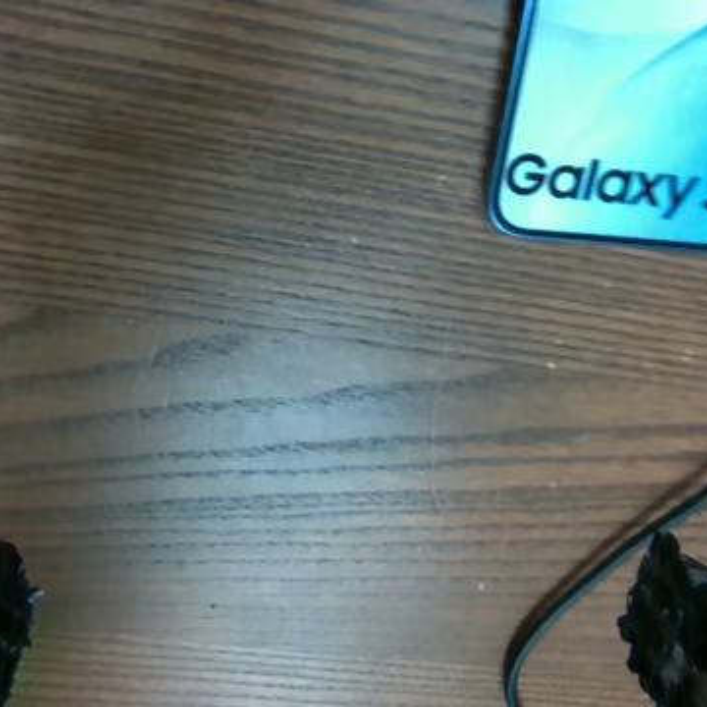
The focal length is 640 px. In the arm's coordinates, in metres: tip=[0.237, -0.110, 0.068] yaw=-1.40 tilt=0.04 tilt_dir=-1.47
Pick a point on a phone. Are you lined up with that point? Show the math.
Phone: pixel (686, 101)
Going straight down, the gripper lands at: (326, 354)
Gap right in the image ~ 0.076 m
Gap up in the image ~ 0.062 m
Image right, in the arm's axes = (cos(yaw), sin(yaw)) = (cos(-1.40), sin(-1.40)) = (0.170, -0.985)
Image up, in the arm's axes = (-sin(yaw), cos(yaw)) = (0.985, 0.170)
Move = gap right * image right + gap up * image up = 0.076 * (0.170, -0.985) + 0.062 * (0.985, 0.170) = (0.074, -0.064) m
Target = tip + move = (0.237, -0.110) + (0.074, -0.064) = (0.311, -0.174) m
Length of the move = sqrt(0.074**2 + (-0.064)**2) = 0.098 m
Lined up (within 0.02 m)? 0.098 >= 0.02, so no
